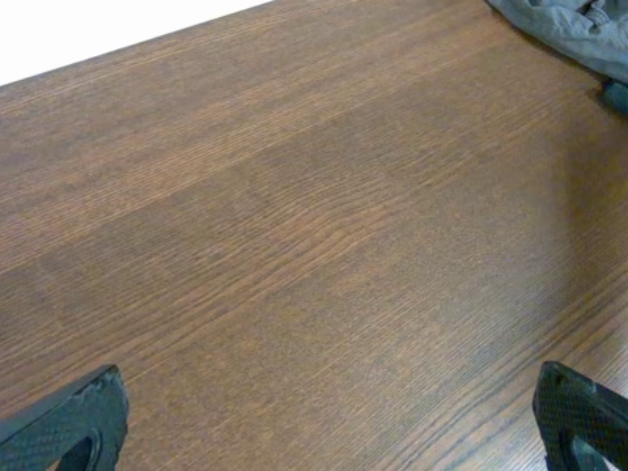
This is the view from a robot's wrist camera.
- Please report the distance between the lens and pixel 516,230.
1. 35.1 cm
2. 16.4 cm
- 1
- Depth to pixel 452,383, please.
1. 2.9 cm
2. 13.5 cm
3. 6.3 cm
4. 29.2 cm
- 4
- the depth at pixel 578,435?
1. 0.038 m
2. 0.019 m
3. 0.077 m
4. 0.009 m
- 3
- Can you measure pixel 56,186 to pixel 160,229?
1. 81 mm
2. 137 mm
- 1
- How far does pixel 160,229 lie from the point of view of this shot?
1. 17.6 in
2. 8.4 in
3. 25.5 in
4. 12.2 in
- 4
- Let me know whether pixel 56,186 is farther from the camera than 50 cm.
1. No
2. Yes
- 1
